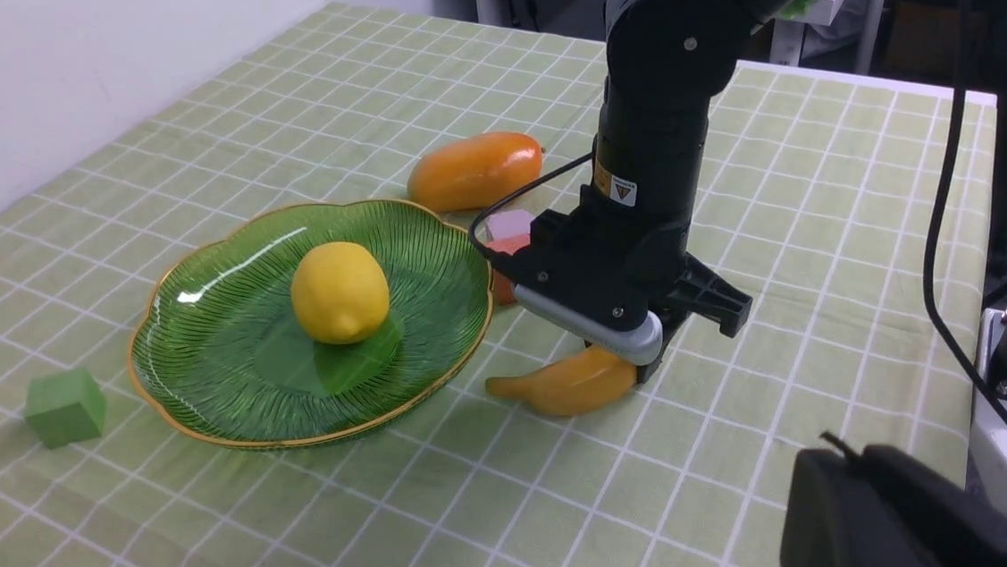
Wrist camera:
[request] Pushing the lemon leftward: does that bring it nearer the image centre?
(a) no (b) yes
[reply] a
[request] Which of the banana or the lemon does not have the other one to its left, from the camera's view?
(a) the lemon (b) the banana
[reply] a
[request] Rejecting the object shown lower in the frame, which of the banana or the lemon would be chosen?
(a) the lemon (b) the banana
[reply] a
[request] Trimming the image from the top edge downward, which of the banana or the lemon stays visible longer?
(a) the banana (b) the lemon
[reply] a
